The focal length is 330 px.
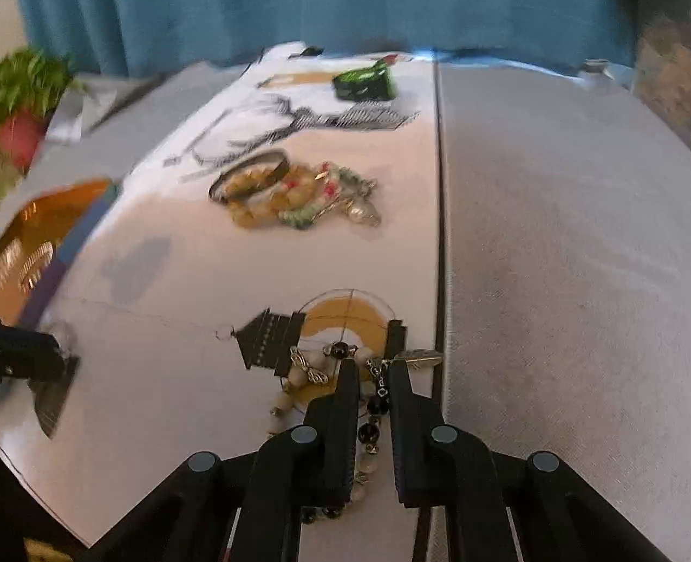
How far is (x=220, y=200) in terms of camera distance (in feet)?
0.722

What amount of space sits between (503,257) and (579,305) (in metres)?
0.048

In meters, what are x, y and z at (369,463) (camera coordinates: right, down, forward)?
(0.008, 0.066, 0.108)

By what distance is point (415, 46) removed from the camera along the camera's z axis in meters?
0.416

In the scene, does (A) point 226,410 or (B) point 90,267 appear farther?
(B) point 90,267

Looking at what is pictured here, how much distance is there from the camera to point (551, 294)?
0.142m

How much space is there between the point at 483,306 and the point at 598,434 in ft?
0.262

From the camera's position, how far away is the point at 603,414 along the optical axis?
0.101 metres

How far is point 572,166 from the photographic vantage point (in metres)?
0.209

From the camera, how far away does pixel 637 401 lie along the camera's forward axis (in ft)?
0.325

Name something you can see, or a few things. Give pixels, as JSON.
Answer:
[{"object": "orange tray", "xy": [39, 228]}, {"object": "potted plant", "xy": [12, 116]}]

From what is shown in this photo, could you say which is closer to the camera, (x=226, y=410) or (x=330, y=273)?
(x=226, y=410)

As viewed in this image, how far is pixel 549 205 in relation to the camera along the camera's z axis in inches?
7.18

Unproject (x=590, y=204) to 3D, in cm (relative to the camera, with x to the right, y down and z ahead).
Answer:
(16.7, -5.3, 18.0)

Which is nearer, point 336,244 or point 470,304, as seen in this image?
point 470,304

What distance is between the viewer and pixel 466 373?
4.93 inches

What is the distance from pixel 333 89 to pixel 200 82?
32.3 cm

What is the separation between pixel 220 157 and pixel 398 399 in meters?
0.258
